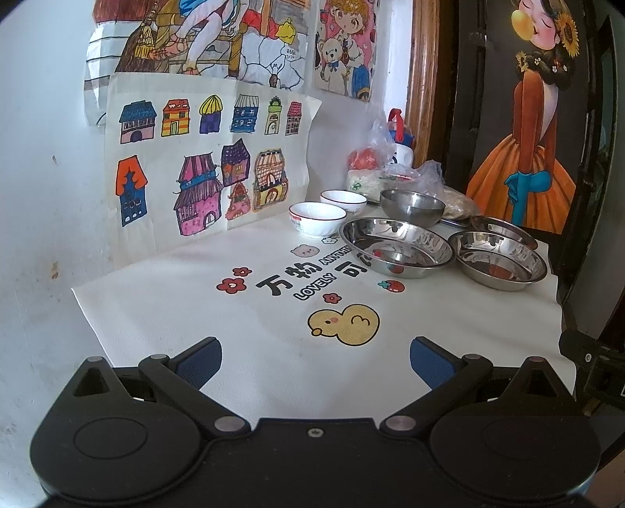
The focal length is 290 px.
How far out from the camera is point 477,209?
0.599 m

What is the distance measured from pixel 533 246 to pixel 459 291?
1.016 ft

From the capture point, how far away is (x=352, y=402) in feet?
0.624

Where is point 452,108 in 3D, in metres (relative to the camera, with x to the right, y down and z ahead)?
(0.457, -0.531, 0.782)

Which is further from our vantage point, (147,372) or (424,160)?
(424,160)

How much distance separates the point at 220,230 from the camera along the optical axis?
429 mm

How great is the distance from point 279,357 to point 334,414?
66 mm

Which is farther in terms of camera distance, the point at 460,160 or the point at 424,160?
the point at 460,160

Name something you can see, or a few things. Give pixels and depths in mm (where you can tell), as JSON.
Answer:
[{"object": "white printed cloth", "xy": [242, 312], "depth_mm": 268}, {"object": "jar", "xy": [404, 155], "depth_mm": 659}, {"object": "flatter steel plate", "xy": [504, 228]}, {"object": "wall", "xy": [52, 195]}, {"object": "steel bowl", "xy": [412, 207]}]

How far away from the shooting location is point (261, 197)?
469 millimetres

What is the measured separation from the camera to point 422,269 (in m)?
0.326

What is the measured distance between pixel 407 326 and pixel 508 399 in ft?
0.703

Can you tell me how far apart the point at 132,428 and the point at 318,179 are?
0.592 meters

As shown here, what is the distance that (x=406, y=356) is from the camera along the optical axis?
0.234 m

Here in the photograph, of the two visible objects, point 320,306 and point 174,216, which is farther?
point 174,216

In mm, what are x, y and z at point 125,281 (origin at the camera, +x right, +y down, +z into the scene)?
(-216, 13, 284)

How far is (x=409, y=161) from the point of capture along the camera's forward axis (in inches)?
26.54

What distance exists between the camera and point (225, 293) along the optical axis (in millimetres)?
290
